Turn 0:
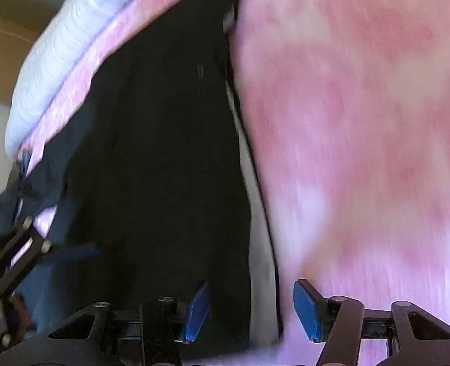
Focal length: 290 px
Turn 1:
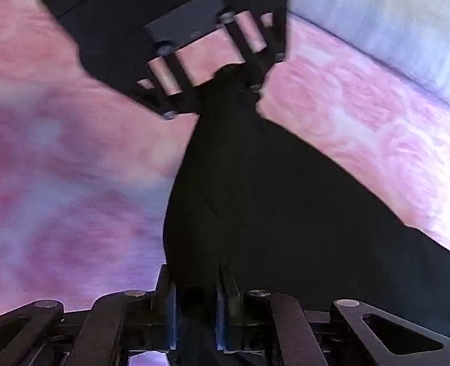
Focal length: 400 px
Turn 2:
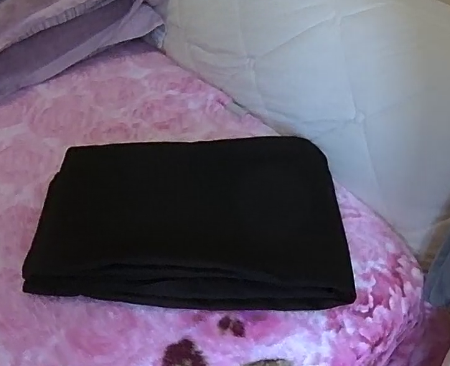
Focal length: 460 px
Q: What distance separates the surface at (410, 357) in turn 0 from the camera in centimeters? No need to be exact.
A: 5 cm.
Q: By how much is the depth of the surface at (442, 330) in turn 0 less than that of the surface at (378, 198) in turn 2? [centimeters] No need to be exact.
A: 51 cm.
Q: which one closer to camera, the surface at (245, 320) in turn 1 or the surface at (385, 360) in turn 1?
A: The surface at (385, 360) in turn 1.
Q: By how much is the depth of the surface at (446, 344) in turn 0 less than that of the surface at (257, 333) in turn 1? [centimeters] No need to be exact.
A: 4 cm.
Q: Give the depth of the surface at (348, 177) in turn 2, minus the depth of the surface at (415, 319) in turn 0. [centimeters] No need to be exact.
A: 53 cm.
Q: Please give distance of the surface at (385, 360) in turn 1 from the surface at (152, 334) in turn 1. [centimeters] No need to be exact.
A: 5 cm.
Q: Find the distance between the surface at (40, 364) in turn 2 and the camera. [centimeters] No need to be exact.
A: 39 cm.
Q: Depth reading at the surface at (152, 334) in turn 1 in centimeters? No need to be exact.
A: 9 cm.
